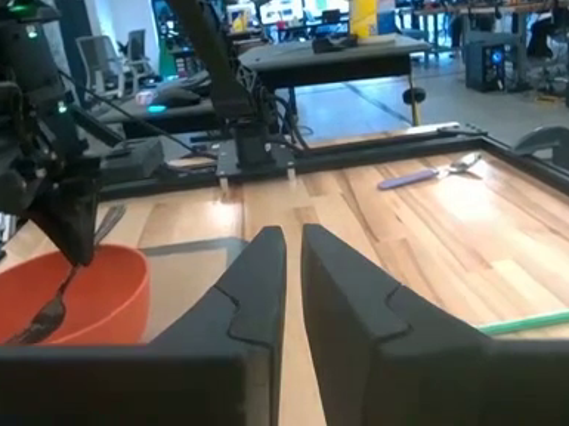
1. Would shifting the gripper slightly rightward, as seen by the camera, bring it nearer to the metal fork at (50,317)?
No.
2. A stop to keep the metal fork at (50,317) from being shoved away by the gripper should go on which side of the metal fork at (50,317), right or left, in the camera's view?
Left.
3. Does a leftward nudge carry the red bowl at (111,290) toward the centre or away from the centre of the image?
Away from the centre.
